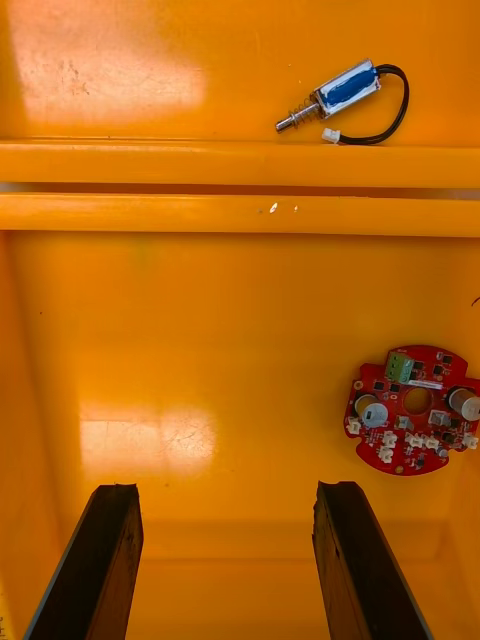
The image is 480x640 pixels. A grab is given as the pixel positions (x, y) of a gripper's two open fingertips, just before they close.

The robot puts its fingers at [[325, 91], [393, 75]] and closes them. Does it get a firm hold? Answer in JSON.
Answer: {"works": false, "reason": "finger_hits_object"}

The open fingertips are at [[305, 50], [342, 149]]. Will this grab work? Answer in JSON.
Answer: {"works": true}

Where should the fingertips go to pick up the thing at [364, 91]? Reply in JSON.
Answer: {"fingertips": [[307, 66], [336, 137]]}

